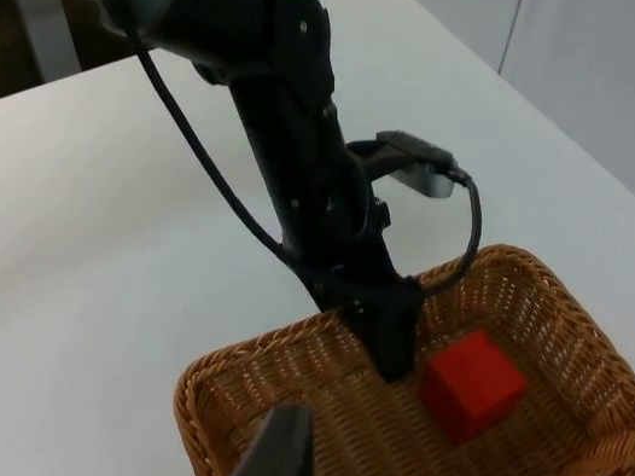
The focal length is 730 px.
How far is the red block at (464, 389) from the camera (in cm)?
52.8
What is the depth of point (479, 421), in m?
0.485
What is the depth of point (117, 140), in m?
0.691
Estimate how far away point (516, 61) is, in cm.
74.4
